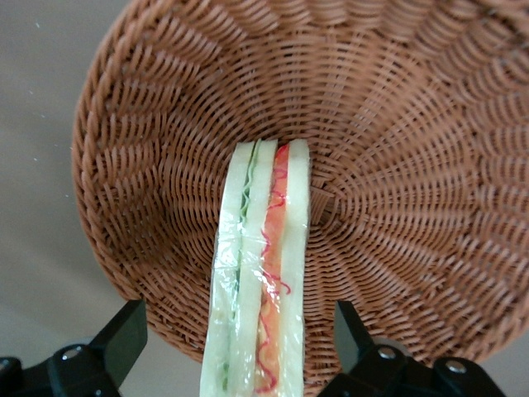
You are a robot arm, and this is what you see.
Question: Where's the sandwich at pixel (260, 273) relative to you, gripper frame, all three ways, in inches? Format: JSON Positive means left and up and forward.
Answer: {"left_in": -0.4, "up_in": 0.6, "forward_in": 0.2}

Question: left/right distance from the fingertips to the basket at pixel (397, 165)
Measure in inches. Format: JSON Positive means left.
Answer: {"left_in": -3.8}

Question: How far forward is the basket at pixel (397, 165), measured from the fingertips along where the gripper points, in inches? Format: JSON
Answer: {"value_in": 2.1}

